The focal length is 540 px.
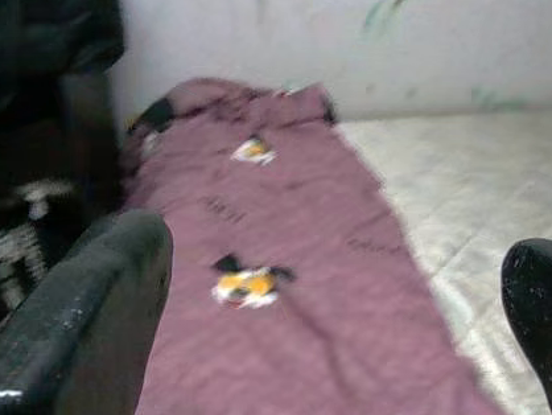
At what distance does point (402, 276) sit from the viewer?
728mm

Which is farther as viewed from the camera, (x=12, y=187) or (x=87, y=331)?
(x=12, y=187)

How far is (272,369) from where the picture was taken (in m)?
0.577

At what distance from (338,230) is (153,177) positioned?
1.395 ft

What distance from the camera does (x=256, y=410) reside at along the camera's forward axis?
525 mm

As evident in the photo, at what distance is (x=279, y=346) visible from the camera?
0.608 m

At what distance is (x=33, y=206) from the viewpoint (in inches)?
41.71

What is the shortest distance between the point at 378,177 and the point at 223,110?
1.371ft

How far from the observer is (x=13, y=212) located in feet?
3.451

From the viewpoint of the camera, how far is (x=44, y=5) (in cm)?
88.2

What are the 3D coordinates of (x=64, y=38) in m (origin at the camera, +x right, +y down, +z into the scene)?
(-0.350, -0.278, 0.907)

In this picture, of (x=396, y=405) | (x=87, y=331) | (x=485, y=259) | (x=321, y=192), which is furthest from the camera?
(x=321, y=192)

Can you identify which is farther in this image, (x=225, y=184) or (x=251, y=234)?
(x=225, y=184)

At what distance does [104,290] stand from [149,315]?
0.073ft

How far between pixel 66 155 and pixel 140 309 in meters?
1.012

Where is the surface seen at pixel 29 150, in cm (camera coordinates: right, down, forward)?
(-44.7, -10.4, 99.9)

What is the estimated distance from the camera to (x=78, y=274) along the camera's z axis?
0.241ft

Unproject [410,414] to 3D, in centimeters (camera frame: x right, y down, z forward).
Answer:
(12.6, 19.4, 49.3)

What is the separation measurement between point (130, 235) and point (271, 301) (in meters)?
0.610

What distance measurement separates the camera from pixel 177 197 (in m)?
0.956

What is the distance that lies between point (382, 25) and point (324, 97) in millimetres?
252

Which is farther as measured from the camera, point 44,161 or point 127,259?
point 44,161

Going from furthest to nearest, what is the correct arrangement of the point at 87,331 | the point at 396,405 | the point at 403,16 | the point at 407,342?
the point at 403,16
the point at 407,342
the point at 396,405
the point at 87,331
